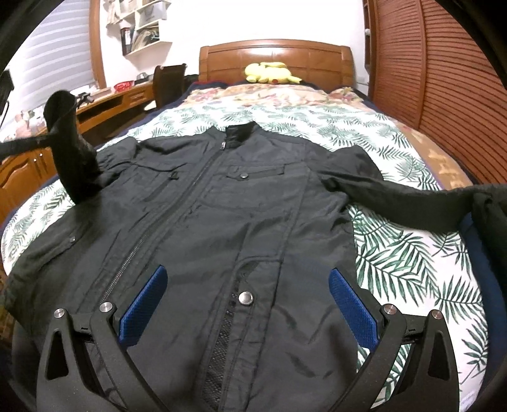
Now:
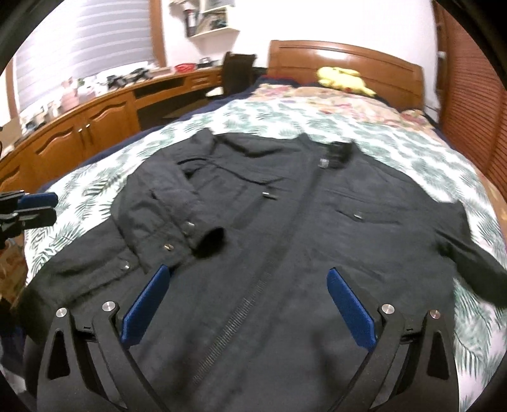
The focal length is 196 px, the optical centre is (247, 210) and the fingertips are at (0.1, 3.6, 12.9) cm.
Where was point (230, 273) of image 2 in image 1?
[134, 227]
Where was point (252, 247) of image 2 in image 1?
[152, 211]
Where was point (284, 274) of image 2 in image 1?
[170, 222]
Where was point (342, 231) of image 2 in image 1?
[226, 189]
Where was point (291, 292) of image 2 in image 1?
[171, 232]
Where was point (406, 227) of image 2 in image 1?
[290, 175]
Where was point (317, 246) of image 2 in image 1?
[202, 202]
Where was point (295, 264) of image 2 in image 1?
[181, 215]
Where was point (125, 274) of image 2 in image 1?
[72, 244]
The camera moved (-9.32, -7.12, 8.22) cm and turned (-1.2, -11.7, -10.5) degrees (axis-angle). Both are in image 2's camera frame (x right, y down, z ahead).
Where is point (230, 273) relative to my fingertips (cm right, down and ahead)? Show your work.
Same point in image 1: (134, 227)
Lens distortion: large, but it has little effect on this depth
Corrected for the turn = (134, 227) rotated by (1.2, 11.7, 10.5) degrees = (181, 206)
Shift in y = 206 - 273 = -67 px
Pixels from centre = 206 - 210 = -4 px
Depth = (focal length × move down - pixels from centre × move ahead) / shift = (196 × (-7.12) - (-4) × 8.22) / (-67) = (-1395.52 - (-32.88)) / (-67) = -1362.64 / (-67) = 20.3 cm
Right of the camera ≈ -1.8 cm
Down from the camera ≈ 6.8 cm
Offset = (right, down, depth) - fingertips = (-1.8, 6.8, 20.3) - (0.1, 3.6, 12.9) = (-1.9, 3.2, 7.4) cm
Would the fingertips close on that exact spot? no
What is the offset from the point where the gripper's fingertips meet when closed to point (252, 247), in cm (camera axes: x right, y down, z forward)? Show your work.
Same point in image 1: (152, 211)
Lens distortion: too large to triangulate
Estimated depth ≈ 22.8 cm
Right of the camera = (x - centre x) × depth / focal length = (252 - 247) × 22.8 / 196 = 0.6 cm
Down from the camera = (y - centre y) × depth / focal length = (247 - 210) × 22.8 / 196 = 4.3 cm
Offset = (right, down, depth) - fingertips = (0.6, 4.3, 22.8) - (0.1, 3.6, 12.9) = (0.5, 0.7, 9.9) cm
Would the fingertips close on that exact spot? no
